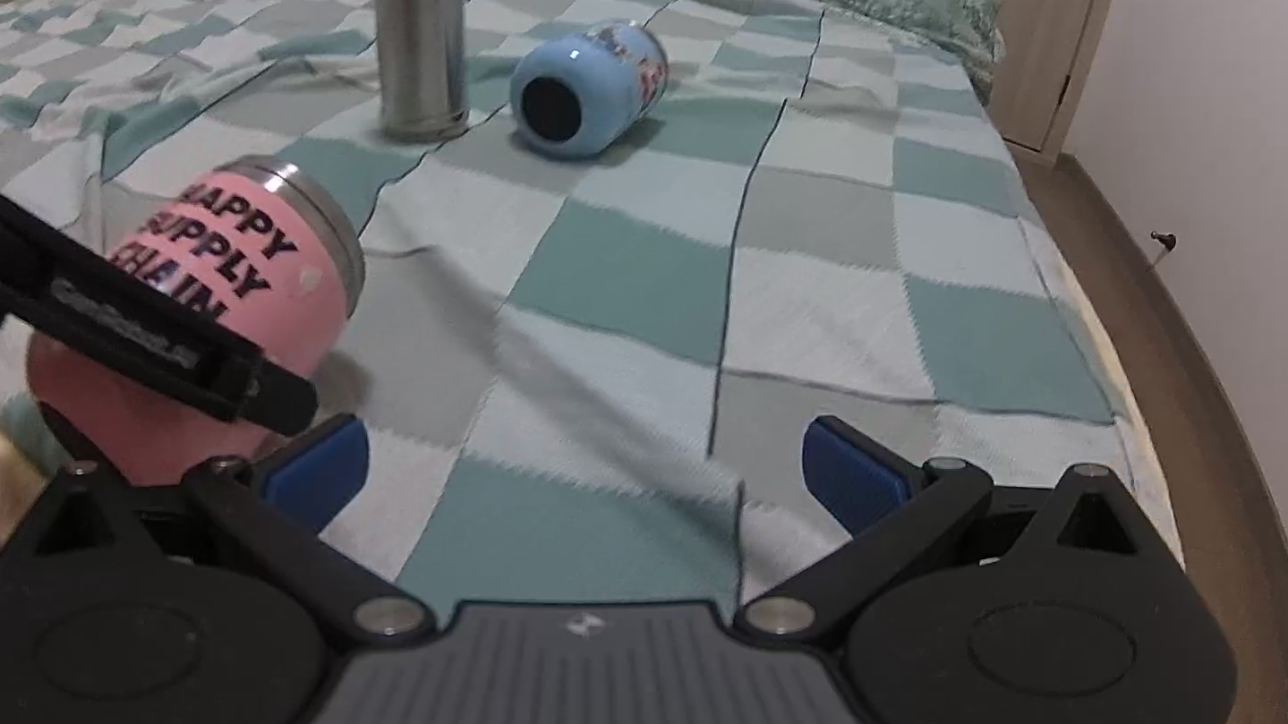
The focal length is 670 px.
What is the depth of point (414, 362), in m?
0.25
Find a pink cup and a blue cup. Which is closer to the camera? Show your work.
Pink cup: pixel (255, 249), depth ≈ 17.8 cm
Blue cup: pixel (578, 91), depth ≈ 39.4 cm
Comparison: 17.8 < 39.4
Closer: pink cup
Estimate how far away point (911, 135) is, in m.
0.49
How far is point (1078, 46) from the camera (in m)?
1.62
